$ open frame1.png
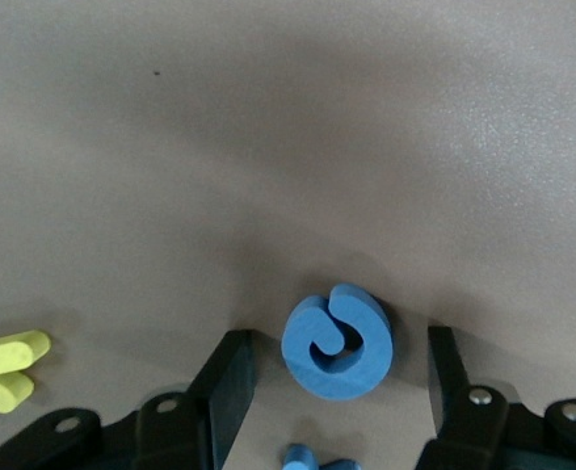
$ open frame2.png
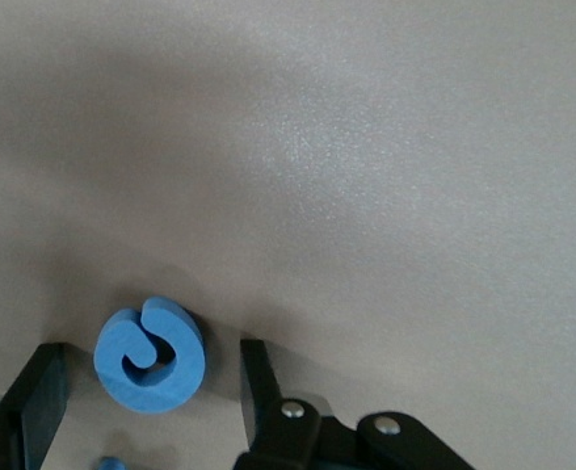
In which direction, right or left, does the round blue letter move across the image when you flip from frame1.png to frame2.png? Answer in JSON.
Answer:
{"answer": "left"}
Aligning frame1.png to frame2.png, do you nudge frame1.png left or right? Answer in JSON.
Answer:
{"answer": "left"}
